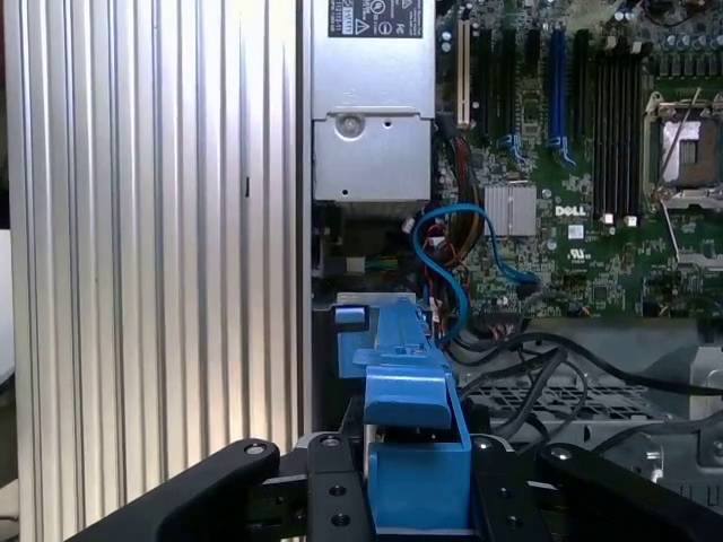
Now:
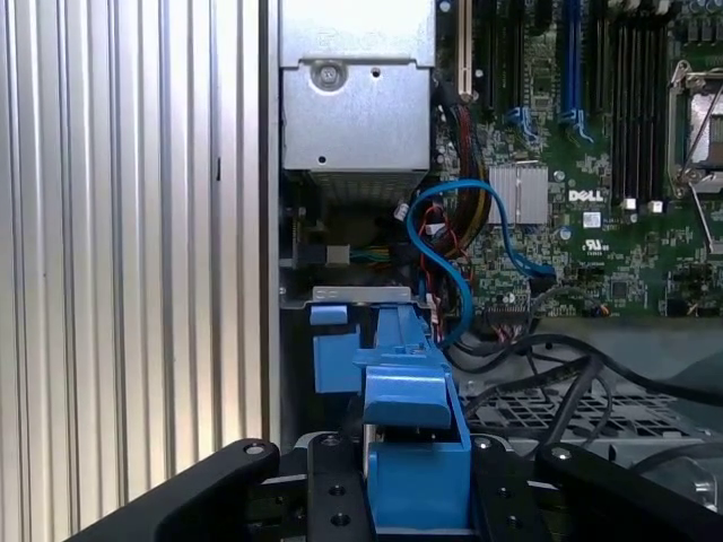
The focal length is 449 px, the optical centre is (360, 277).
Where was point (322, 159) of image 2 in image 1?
[345, 192]
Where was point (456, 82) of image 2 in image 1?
[456, 113]
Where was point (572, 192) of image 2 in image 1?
[558, 208]
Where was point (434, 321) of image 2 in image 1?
[435, 320]
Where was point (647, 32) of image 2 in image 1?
[624, 67]
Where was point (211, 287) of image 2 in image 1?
[241, 290]
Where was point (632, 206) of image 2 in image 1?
[609, 220]
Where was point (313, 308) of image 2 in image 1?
[337, 310]
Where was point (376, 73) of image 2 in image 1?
[388, 124]
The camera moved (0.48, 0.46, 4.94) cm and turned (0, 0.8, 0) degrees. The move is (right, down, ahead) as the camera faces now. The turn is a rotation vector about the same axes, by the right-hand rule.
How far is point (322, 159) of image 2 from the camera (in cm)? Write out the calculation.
Same point in image 1: (345, 192)
Lens distortion: small
With the camera's turn undone = (345, 192) rotated by (0, -0.8, 0) degrees = (339, 192)
Disparity in y = 192 − 159 = 33 px
Pixels from centre = 192 − 277 = -85 px
Depth = (focal length × move down − pixels from centre × move ahead) ÷ disparity = (449 × 0.46 − (-85) × 4.94) ÷ 33 = (206.54 − (-419.9)) ÷ 33 = 626.44 ÷ 33 = 19.0 cm
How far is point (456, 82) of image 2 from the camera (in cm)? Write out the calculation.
Same point in image 1: (456, 113)
Lens distortion: small
With the camera's turn undone = (456, 113) rotated by (0, -0.8, 0) degrees = (449, 113)
Disparity in y = 113 − 82 = 31 px
Pixels from centre = 113 − 277 = -164 px
Depth = (focal length × move down − pixels from centre × move ahead) ÷ disparity = (449 × 0.46 − (-164) × 4.94) ÷ 31 = (206.54 − (-810.16)) ÷ 31 = 1016.7 ÷ 31 = 32.8 cm
